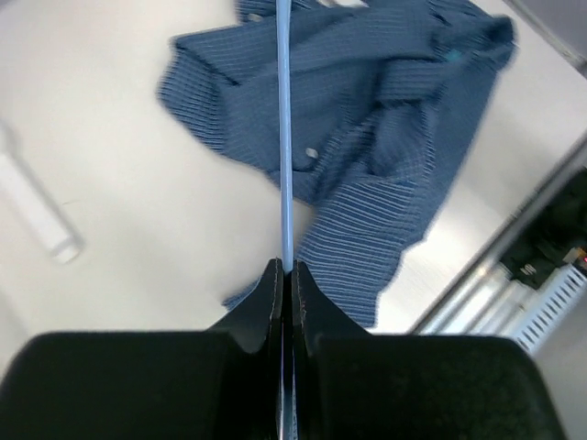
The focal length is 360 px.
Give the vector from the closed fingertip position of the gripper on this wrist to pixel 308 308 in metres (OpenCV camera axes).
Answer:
(0.005, 0.003, -0.057)

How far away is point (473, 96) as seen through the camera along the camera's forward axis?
494 millimetres

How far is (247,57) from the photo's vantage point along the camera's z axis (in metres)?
0.473

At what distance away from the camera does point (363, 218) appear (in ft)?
1.173

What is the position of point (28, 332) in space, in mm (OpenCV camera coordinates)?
(-319, 131, 423)

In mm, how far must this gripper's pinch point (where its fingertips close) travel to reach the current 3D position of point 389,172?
227

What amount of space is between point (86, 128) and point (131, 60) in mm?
115

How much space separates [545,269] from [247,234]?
0.412 meters

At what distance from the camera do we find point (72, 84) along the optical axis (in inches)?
18.87

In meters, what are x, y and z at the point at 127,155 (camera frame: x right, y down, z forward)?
(-0.222, -0.090, 0.470)

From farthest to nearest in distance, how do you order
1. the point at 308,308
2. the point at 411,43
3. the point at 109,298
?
the point at 411,43 → the point at 109,298 → the point at 308,308

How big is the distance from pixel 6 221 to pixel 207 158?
0.855ft

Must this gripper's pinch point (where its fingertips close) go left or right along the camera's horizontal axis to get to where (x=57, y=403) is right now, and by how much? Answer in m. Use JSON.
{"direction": "left", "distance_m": 0.019}

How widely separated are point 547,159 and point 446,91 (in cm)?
20.8

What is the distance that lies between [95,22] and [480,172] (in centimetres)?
58.8

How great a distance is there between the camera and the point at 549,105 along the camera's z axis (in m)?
0.546

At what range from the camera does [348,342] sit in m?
0.034

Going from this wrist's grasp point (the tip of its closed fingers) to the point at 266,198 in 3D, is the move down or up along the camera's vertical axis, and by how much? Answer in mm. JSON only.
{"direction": "up", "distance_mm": 52}

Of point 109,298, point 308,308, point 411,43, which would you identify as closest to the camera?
point 308,308

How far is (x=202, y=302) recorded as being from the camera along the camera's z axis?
0.448m

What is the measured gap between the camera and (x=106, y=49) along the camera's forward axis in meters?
0.493

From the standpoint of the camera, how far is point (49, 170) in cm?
45.7

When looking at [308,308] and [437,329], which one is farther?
[437,329]

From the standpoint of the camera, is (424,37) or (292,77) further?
(424,37)

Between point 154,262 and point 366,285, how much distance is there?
26.3cm

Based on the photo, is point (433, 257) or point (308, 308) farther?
point (433, 257)

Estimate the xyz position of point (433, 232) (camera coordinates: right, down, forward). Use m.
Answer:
(0.191, 0.012, 0.493)
